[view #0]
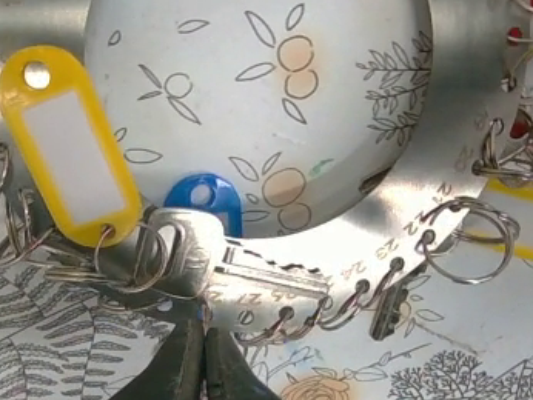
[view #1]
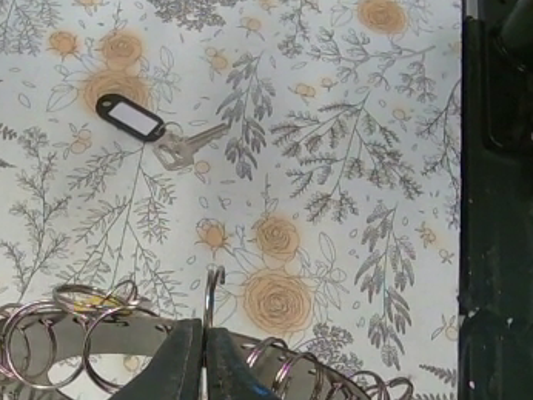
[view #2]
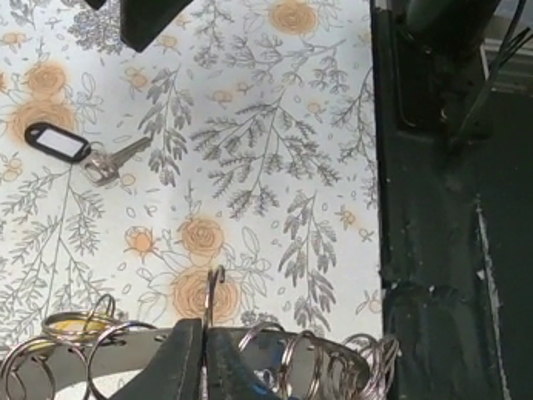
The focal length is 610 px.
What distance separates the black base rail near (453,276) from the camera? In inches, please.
about 15.5 inches
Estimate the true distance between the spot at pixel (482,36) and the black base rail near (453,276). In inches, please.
about 8.0 inches
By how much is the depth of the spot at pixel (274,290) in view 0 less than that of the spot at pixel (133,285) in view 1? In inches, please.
6.4 inches
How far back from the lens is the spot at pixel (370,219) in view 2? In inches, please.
about 16.1 inches
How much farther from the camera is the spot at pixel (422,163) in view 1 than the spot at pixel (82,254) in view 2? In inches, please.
2.2 inches
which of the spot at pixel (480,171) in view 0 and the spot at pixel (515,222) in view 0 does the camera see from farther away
the spot at pixel (515,222) in view 0
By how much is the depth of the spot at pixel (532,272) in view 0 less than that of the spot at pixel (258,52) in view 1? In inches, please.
9.2 inches
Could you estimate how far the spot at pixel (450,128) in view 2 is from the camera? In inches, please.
about 17.9 inches
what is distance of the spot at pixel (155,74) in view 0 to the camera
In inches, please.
about 6.1 inches
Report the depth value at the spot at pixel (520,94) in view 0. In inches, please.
about 6.6 inches
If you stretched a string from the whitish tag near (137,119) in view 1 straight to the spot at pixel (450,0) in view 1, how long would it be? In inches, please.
about 11.2 inches
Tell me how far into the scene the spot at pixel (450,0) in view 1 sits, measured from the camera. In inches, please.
about 20.3 inches
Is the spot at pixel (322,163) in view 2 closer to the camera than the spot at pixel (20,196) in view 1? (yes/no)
no
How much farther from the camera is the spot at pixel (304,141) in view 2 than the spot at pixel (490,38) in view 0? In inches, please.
10.7 inches
